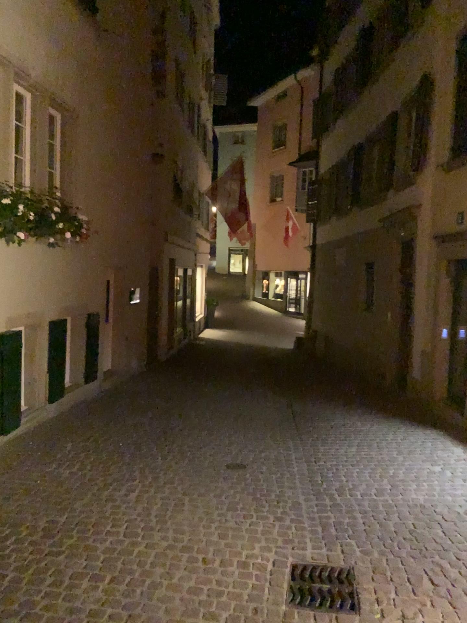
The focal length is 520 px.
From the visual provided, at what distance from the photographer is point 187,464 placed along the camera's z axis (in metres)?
4.78

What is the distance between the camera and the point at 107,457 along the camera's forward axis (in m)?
4.90

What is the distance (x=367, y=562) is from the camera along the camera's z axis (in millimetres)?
3234

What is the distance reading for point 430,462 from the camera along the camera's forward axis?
196 inches

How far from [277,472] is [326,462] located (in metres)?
0.56

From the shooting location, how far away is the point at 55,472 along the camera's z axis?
176 inches

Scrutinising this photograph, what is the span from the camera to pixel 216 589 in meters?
2.89

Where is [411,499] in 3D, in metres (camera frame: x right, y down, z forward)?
(1.43, 1.56, 4.14)

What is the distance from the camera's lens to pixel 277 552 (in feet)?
10.9

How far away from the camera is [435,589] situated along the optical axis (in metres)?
2.97

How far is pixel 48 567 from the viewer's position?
297 cm

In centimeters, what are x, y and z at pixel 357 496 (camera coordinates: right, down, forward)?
(101, 155, 419)

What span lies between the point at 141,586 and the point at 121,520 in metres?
0.80

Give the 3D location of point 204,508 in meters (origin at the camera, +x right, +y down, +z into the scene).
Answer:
(-0.21, 1.53, 3.88)
